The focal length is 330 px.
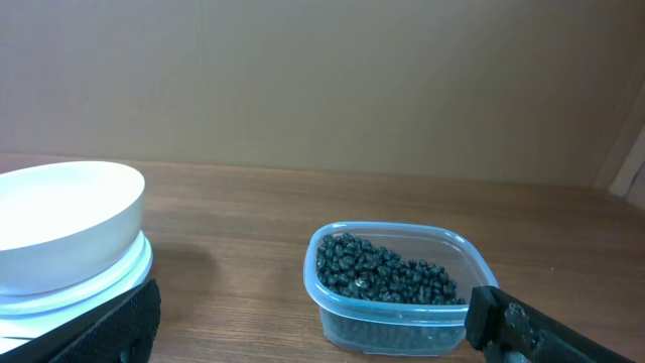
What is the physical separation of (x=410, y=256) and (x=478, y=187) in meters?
0.35

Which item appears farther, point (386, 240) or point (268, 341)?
point (386, 240)

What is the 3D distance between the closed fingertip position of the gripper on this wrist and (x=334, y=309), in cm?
16.5

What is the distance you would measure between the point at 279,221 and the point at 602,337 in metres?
0.38

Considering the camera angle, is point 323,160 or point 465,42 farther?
point 323,160

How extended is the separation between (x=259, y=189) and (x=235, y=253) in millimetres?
173

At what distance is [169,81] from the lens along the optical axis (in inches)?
22.81

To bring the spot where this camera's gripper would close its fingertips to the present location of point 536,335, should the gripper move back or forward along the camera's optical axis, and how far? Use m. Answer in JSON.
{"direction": "back", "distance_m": 0.026}

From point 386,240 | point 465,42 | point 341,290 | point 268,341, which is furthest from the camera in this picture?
point 465,42

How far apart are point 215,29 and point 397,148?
15.03 inches

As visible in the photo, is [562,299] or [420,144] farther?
[420,144]

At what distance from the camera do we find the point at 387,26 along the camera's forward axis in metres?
0.53

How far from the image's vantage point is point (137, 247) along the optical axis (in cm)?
33.6

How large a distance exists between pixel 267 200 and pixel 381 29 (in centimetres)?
33.4

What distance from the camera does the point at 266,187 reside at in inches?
22.30

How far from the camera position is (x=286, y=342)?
294mm

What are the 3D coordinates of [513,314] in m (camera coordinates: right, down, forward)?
(0.047, 0.032, 0.078)

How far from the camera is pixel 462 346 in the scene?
0.30m

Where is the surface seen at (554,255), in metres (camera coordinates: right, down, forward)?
(0.314, 0.100, 0.432)

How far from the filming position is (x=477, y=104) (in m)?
0.58

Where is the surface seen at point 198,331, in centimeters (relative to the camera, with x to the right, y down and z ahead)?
(-11.1, 13.8, 29.9)

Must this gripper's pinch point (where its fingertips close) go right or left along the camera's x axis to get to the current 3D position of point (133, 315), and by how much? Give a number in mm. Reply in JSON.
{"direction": "left", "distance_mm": 46}

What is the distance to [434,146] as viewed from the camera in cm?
61.6

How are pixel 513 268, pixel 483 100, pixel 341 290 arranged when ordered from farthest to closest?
pixel 483 100 > pixel 513 268 > pixel 341 290

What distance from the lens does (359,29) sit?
53.3cm

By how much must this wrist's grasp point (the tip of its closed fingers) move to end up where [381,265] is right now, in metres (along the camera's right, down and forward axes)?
(0.059, 0.046, 0.215)

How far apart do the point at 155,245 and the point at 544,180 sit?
2.275ft
